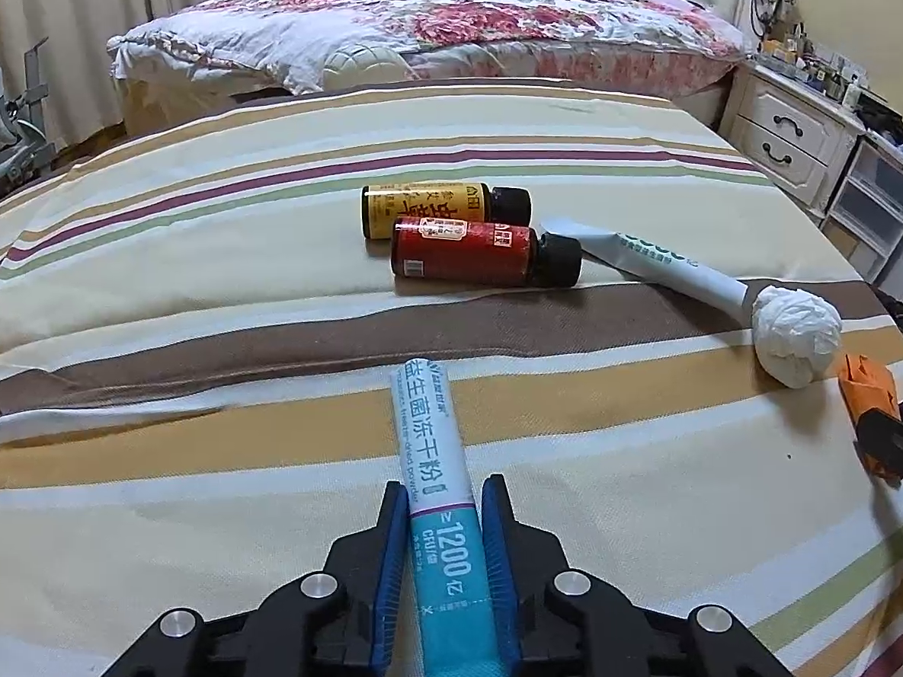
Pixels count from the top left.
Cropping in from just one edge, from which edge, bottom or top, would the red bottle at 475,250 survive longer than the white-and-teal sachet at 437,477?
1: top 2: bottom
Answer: 2
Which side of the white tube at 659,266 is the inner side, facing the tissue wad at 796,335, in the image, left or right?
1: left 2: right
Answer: 2
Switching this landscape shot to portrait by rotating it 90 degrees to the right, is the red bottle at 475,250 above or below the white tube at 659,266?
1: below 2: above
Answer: 2
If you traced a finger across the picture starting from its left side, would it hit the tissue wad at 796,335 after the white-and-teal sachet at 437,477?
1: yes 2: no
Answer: 1
